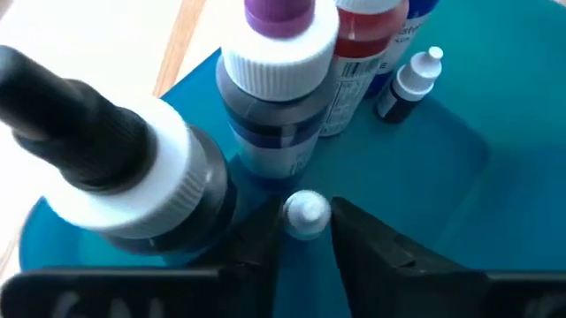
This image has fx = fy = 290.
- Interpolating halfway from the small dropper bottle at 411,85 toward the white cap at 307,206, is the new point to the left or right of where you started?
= left
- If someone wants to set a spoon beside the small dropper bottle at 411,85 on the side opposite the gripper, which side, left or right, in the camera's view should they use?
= right
